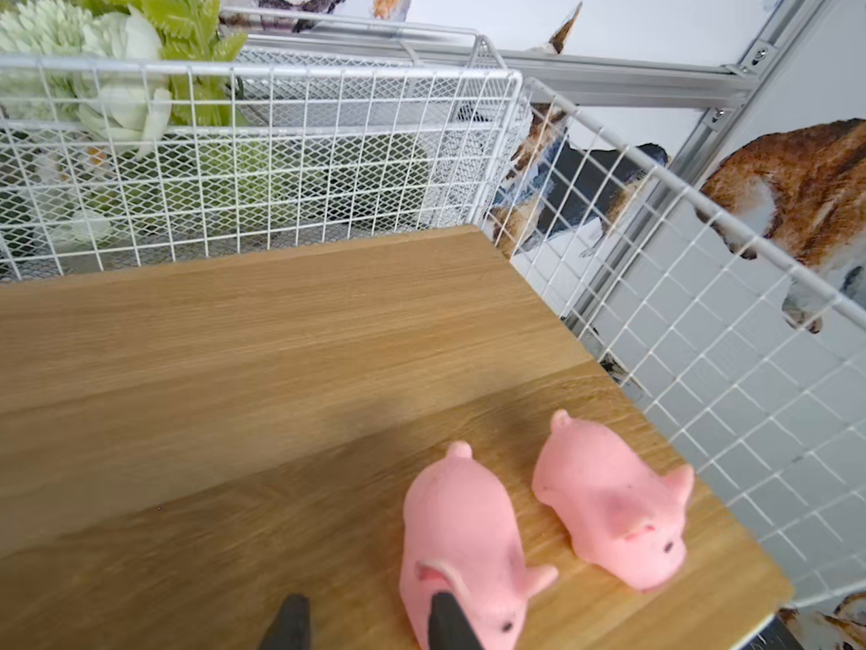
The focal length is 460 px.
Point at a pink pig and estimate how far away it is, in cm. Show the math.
Position in the image: (493, 580)
Edge pixels: (404, 604), (518, 531)
Size in the image = sqrt((518 - 404)**2 + (604 - 531)**2) = 135 px
Real size ~ 3.2 cm
Depth = focal length * real size / size in the image = 460 * 3.2 / 135 = 10.9 cm
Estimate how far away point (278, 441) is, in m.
0.141
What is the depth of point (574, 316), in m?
0.821
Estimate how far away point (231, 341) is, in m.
0.162
